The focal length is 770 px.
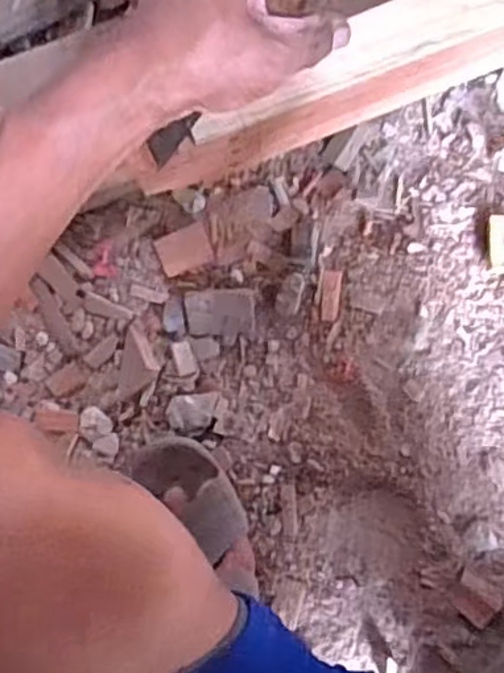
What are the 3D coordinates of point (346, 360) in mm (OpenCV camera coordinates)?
(85, 22, 690)

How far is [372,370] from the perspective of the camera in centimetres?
68.9

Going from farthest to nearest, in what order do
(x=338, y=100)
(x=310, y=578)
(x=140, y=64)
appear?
(x=310, y=578)
(x=338, y=100)
(x=140, y=64)

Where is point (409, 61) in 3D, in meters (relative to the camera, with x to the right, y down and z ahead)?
(0.111, -0.192, 0.548)

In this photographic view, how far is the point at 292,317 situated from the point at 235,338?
5.4 cm

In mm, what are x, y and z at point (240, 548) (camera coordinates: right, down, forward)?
(-10, 179, 642)

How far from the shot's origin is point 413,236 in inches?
27.43

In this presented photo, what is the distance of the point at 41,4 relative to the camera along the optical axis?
670 millimetres

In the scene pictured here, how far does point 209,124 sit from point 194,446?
272mm

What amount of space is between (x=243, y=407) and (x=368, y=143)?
26.2cm

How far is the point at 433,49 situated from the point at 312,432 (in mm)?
322

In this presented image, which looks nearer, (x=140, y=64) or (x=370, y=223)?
(x=140, y=64)

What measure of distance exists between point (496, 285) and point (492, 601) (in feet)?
0.94

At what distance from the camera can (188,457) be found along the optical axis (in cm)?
66.4

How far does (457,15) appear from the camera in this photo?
543mm

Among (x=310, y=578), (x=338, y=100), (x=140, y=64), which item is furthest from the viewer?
(x=310, y=578)

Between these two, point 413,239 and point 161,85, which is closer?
point 161,85

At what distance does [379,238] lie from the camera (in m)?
0.70

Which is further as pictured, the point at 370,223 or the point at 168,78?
the point at 370,223

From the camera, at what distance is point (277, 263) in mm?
689

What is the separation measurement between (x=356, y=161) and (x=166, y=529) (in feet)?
1.46

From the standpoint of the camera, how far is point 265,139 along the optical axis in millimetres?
590

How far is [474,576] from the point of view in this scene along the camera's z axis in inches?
26.60
